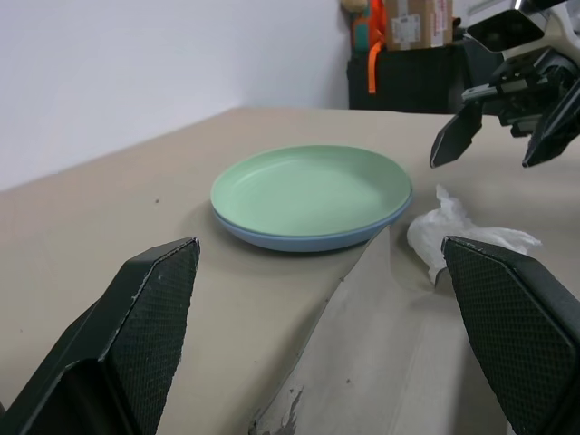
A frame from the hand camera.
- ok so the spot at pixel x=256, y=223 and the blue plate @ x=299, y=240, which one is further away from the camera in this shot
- The spot at pixel x=256, y=223.
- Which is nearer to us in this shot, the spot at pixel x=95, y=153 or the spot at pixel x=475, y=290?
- The spot at pixel x=475, y=290.
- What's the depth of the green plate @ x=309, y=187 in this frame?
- 37.7 centimetres.
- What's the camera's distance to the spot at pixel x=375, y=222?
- 27.1 centimetres.
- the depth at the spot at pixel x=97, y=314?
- 6.3 centimetres.
